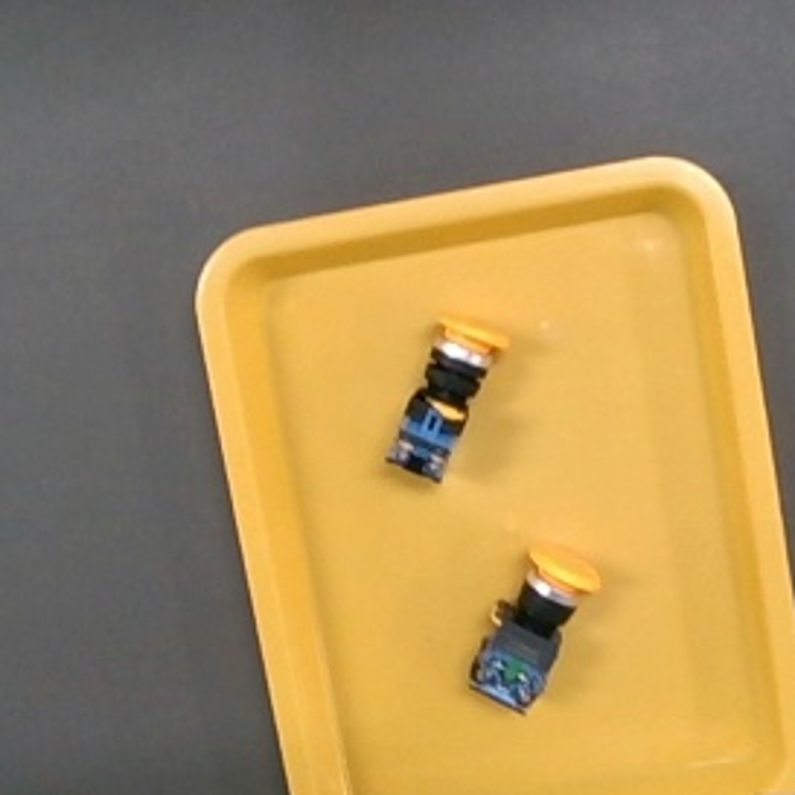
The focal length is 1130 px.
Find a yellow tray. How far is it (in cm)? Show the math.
Pixel: (618, 438)
Edges: (246, 567), (771, 479)
Apparent span = √((771 - 246)² + (567 - 479)²) = 532 px
Real span ≈ 26.4 cm
Distance from the camera = focal length × real span / apparent span = 1130 × 26.4 / 532 = 56.1 cm
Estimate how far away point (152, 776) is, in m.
0.609
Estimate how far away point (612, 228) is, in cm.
56.3
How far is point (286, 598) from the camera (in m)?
0.570
